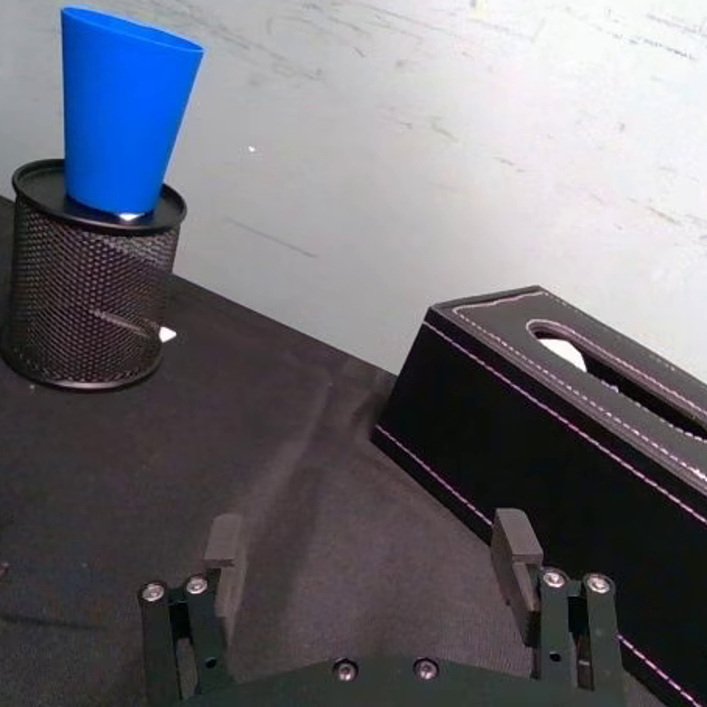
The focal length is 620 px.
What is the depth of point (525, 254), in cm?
64.5
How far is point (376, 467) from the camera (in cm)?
35.1
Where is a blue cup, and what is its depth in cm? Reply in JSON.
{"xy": [130, 72], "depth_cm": 26.1}
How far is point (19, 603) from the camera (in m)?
0.22
